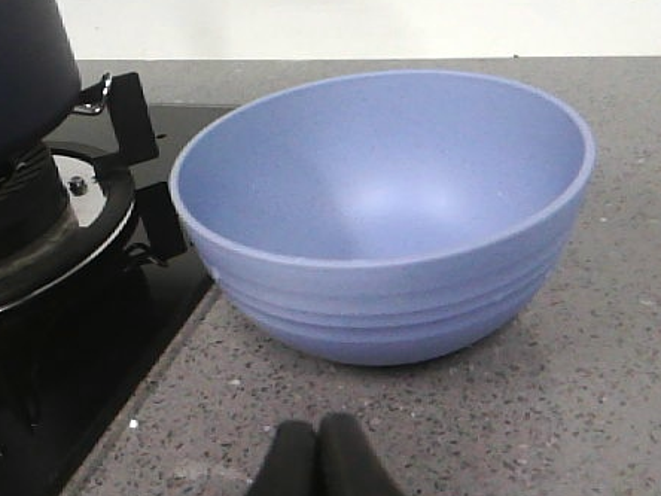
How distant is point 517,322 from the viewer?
285 mm

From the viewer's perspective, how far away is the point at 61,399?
0.897 feet

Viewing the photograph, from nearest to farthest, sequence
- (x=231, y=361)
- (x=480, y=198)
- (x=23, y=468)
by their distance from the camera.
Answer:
(x=23, y=468), (x=231, y=361), (x=480, y=198)

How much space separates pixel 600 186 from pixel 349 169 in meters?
0.129

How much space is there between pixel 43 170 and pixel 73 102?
0.039 meters

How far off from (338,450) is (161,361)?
0.204m

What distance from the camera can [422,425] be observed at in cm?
24.6

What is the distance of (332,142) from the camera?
326 mm

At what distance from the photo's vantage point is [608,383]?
9.96 inches

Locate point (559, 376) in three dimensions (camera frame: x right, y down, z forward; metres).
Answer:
(0.081, 0.045, 0.259)

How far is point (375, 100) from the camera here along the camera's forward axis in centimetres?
32.2

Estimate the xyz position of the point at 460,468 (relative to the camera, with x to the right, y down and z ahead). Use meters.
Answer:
(0.041, 0.070, 0.229)

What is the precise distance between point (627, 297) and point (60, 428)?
222 mm

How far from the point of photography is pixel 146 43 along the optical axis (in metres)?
0.605

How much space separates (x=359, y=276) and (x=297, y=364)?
93 mm

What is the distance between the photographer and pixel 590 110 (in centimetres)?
43.2

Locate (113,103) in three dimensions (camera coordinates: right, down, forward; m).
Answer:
(-0.112, -0.075, 0.381)

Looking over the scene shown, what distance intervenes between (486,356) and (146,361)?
0.132 meters

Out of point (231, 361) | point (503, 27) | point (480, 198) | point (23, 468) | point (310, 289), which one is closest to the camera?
point (310, 289)

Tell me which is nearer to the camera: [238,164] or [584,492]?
[584,492]

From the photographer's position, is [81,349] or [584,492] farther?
[81,349]

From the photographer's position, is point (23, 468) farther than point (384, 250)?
No

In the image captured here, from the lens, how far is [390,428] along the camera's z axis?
24.7 centimetres
